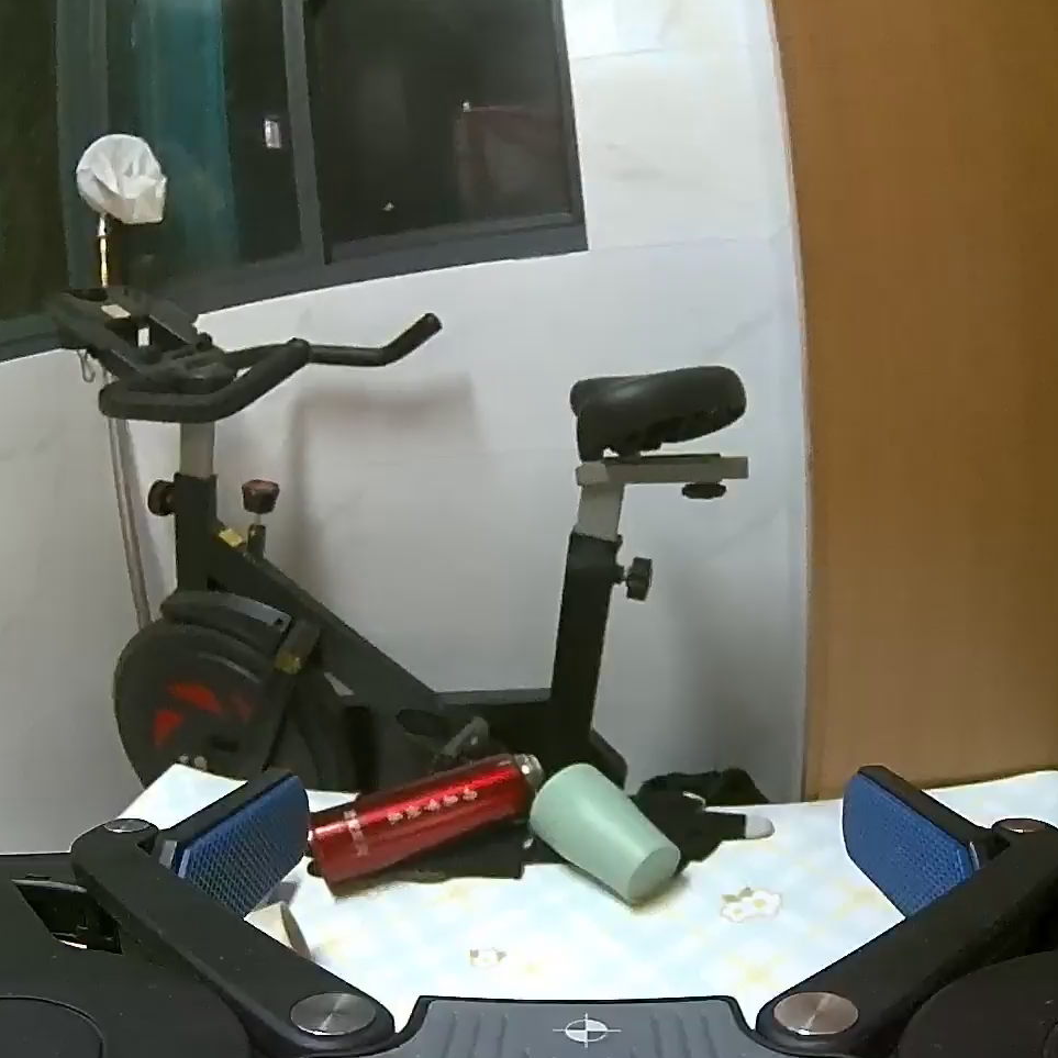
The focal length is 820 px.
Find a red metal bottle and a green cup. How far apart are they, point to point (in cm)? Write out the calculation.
Red metal bottle: at (360, 837), depth ≈ 59.1 cm
Green cup: at (580, 812), depth ≈ 59.9 cm
Offset across the image ≈ 17.1 cm
Depth offset = 59.9 - 59.1 = 0.8 cm
Straight-line distance = √(offset across the image² + depth offset²) = √(17.1² + 0.8²) = 17.1 cm
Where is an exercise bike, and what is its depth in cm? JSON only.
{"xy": [244, 678], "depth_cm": 111.2}
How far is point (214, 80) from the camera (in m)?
1.240
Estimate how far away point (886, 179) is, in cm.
50.7
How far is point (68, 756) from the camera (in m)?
1.171
